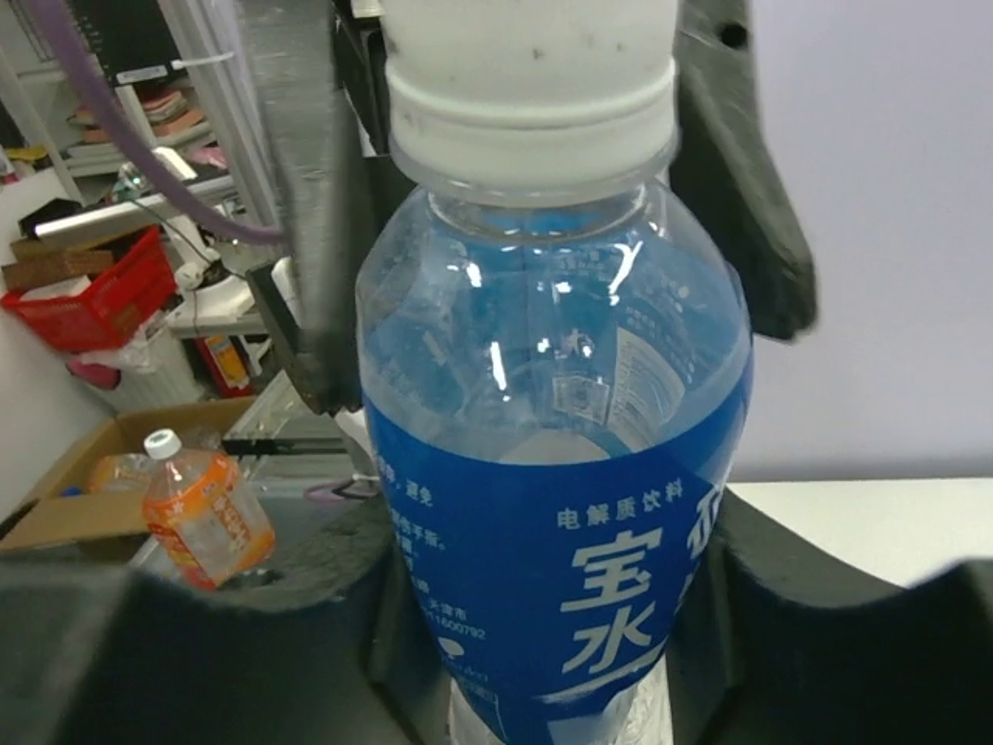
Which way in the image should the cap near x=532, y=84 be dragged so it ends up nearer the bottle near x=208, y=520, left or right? left
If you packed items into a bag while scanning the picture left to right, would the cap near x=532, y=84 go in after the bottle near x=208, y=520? yes
